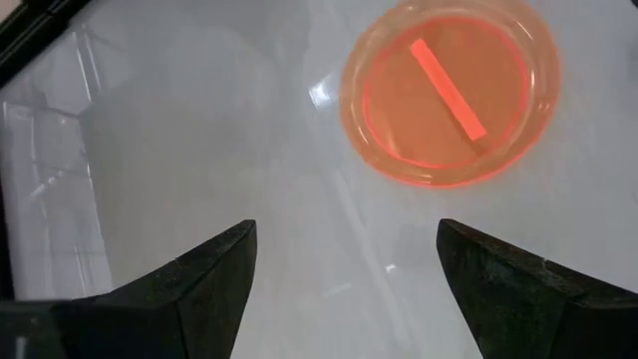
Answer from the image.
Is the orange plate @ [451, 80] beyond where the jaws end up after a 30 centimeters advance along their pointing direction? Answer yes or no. no
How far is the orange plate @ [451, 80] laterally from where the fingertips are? 8.9 centimeters right
